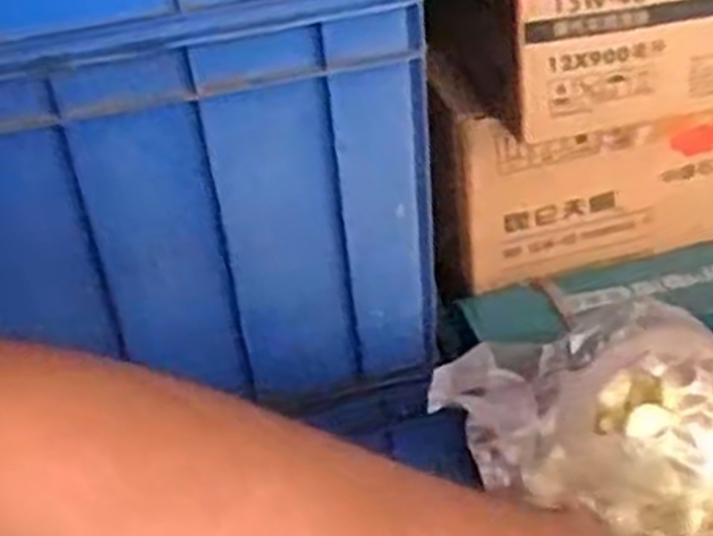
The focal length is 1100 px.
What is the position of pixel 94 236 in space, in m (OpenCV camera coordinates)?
(-0.179, -0.022, 0.754)

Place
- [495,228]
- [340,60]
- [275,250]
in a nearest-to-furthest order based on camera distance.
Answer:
[340,60]
[275,250]
[495,228]

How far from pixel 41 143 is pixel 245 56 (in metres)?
0.14

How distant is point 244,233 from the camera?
0.78 metres

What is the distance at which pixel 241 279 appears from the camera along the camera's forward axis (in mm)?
796

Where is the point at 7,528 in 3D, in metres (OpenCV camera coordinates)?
(-0.120, 0.090, 0.382)

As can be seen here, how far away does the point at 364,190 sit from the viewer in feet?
2.57

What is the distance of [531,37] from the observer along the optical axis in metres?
0.76

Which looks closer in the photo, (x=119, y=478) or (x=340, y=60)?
(x=119, y=478)

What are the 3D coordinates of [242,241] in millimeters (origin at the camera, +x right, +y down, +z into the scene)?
(-81, -19, 783)

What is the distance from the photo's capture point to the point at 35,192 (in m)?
0.73

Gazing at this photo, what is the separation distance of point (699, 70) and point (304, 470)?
1.716 feet

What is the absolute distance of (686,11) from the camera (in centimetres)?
75.8

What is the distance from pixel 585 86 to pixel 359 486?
1.569 ft

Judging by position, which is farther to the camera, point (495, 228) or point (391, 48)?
point (495, 228)

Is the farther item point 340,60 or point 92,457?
point 340,60

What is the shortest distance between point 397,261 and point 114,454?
46.2 cm

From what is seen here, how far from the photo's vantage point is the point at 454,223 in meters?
0.90

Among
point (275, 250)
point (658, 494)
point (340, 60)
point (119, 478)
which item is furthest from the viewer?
point (275, 250)

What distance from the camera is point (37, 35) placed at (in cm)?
66.6

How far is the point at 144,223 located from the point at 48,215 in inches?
2.51

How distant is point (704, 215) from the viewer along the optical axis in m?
0.94

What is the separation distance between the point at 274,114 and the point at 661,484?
35.7cm
